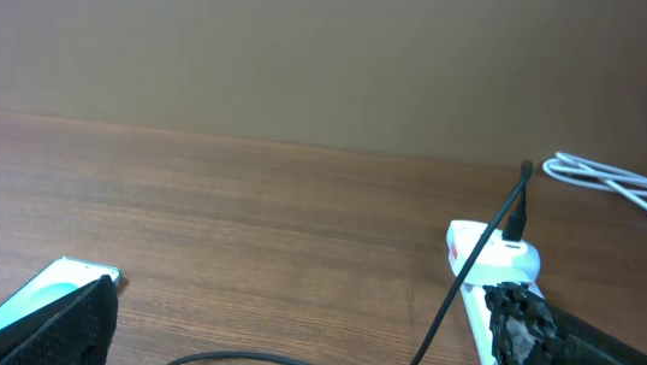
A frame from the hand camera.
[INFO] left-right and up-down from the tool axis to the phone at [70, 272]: 8.2 in left / 6.4 in down
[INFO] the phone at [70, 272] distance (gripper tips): 12.9 in
